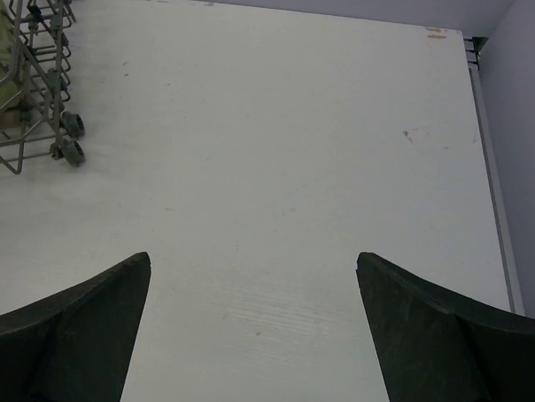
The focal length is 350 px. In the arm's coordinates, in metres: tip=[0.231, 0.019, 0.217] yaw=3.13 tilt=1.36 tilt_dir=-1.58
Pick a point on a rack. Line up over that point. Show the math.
Rack: pixel (34, 65)
Where the gripper would land: (255, 344)
Error right in the image ~ -0.239 m
Error up in the image ~ 0.270 m
Image right, in the arm's axes = (cos(yaw), sin(yaw)) = (cos(3.13), sin(3.13)) = (-1.000, 0.012)
Image up, in the arm's axes = (-sin(yaw), cos(yaw)) = (-0.012, -1.000)
Move = error right * image right + error up * image up = -0.239 * (-1.000, 0.012) + 0.270 * (-0.012, -1.000) = (0.236, -0.273) m
New position = tip + move = (0.231, 0.019) + (0.236, -0.273) = (0.467, -0.254) m
Distance to move = sqrt(0.236**2 + (-0.273)**2) = 0.361 m
Lined up before moving (within 0.02 m)? 0.361 >= 0.02, so no
